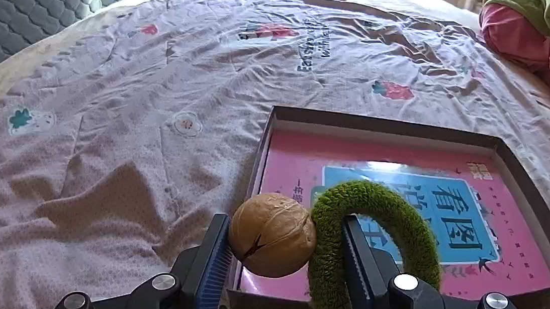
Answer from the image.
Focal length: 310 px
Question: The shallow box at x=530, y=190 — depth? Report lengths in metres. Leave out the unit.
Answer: 0.271

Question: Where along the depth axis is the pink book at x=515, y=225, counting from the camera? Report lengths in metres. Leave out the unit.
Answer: 0.255

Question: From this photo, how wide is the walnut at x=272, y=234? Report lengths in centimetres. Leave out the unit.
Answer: 3.1

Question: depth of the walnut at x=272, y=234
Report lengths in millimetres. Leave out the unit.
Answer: 104

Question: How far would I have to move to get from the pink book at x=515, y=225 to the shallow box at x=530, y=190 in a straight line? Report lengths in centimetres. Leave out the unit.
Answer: 5.1

